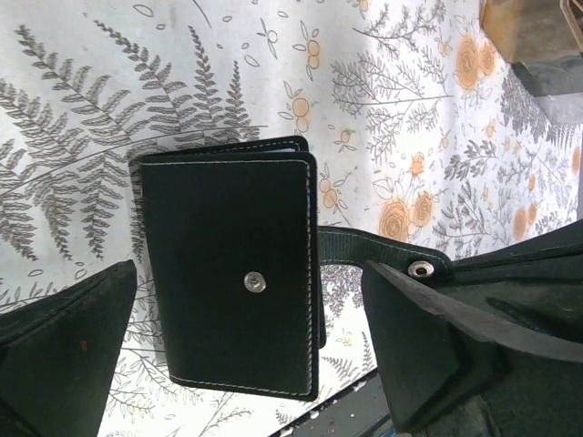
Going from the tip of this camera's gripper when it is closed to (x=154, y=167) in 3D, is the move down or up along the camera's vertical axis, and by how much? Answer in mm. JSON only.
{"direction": "up", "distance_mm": 41}

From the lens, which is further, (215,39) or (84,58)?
(215,39)

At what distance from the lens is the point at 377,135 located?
0.285m

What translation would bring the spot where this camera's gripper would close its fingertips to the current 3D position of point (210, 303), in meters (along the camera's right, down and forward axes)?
(-0.019, 0.016, 0.016)

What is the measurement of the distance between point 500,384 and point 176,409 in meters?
0.169

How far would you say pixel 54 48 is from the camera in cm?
14.2

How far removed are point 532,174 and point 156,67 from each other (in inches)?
18.96

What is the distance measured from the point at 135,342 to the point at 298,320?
78 mm

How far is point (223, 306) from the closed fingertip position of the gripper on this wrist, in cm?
2.6

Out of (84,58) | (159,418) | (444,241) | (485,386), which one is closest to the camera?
(485,386)

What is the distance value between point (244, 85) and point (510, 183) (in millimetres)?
369

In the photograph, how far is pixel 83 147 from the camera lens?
15.2cm

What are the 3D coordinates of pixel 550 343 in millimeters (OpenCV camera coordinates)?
(48, 24, 77)

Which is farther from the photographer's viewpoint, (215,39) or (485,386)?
(215,39)

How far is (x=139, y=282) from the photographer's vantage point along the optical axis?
0.569ft

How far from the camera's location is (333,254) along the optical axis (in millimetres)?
179

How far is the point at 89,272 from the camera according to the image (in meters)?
0.158

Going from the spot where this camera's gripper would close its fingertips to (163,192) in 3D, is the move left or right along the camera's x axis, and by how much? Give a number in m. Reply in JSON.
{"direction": "left", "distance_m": 0.037}

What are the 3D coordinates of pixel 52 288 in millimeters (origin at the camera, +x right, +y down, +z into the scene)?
(-96, 28, 149)

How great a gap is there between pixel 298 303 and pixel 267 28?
0.147 metres

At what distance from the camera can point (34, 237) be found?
0.143 meters

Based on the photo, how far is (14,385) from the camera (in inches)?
2.71

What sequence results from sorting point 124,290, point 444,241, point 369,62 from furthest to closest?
point 444,241 > point 369,62 > point 124,290

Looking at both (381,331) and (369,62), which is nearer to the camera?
(381,331)

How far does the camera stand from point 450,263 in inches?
6.65

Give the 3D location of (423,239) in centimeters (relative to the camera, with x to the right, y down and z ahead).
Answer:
(10.9, 1.8, 34.0)

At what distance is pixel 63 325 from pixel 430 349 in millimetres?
87
